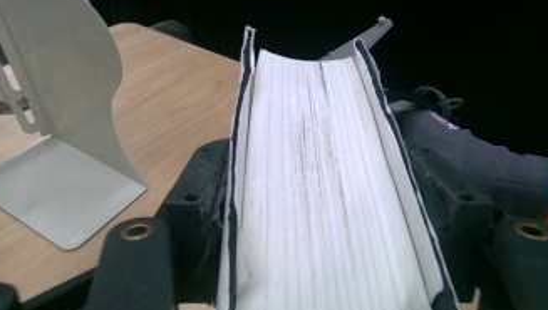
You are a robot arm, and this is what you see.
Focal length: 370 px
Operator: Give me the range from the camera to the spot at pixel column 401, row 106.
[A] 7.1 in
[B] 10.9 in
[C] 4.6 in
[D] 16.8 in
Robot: B
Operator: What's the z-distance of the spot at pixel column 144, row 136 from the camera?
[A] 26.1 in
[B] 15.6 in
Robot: B
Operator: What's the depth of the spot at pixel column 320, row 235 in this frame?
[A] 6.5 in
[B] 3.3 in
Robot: B
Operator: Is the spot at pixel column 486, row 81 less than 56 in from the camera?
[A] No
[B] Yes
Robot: B
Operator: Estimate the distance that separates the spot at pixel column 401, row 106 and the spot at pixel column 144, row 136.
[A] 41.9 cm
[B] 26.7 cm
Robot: B
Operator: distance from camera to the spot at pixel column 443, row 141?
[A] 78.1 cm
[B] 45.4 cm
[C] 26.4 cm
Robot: C
